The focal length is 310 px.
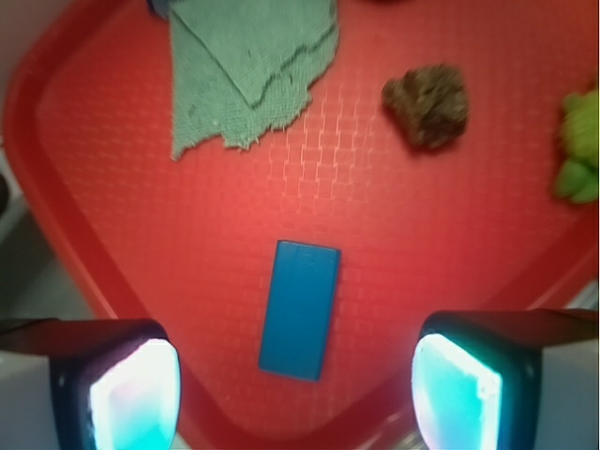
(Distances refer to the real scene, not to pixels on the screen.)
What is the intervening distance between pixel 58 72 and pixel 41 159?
0.206 ft

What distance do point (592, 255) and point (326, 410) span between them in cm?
14.8

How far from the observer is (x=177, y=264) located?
17.5 centimetres

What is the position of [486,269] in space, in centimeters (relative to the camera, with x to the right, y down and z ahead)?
(9.8, 2.0, 14.7)

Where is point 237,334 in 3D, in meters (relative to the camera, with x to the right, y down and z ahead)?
(-0.026, 0.057, 0.167)

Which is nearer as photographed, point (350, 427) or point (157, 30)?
point (350, 427)

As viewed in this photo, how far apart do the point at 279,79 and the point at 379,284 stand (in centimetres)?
12.1

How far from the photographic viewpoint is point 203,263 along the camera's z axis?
172 millimetres

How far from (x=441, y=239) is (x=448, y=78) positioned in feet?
0.243

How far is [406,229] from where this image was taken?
15.4cm

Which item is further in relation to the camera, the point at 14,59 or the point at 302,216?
the point at 14,59

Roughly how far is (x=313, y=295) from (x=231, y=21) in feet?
0.519

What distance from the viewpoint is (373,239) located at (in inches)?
6.16

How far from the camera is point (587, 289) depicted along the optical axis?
136 mm

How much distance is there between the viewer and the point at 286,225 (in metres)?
0.164

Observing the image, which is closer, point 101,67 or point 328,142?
point 328,142

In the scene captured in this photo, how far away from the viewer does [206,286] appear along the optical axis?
17.1 cm

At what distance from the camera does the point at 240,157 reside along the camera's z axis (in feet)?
0.559

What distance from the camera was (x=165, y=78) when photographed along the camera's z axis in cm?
18.1

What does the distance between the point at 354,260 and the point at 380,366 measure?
0.055 metres

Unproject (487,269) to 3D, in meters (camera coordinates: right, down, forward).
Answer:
(0.099, 0.020, 0.147)
